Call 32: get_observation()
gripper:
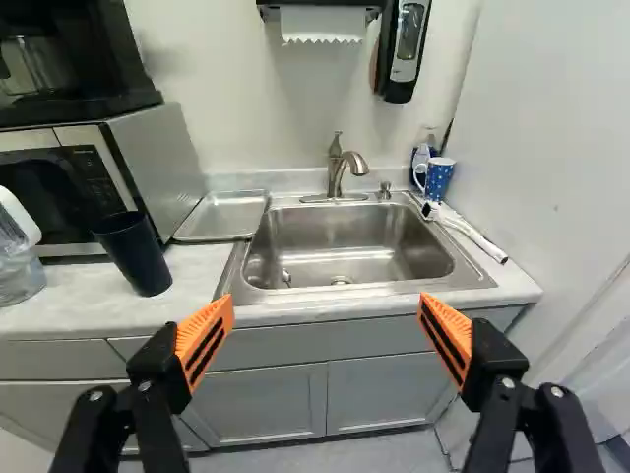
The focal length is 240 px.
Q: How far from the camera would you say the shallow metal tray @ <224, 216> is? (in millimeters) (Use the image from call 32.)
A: 792
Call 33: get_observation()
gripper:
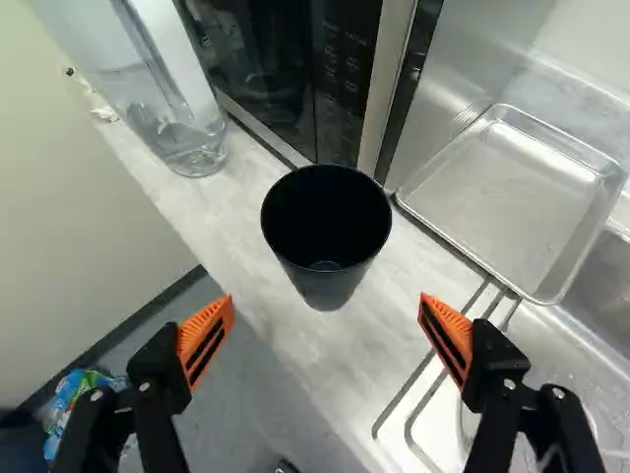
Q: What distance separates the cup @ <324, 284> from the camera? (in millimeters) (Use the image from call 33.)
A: 166
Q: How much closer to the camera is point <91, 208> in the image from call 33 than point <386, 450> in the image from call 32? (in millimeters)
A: 246
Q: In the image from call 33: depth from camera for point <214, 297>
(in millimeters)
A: 1133
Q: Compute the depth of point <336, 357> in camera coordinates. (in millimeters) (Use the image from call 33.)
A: 278
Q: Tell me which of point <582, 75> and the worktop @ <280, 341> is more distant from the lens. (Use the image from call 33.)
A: point <582, 75>
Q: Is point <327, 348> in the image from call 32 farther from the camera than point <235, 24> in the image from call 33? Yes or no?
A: Yes.
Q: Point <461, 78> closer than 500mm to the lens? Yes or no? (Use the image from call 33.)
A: Yes.
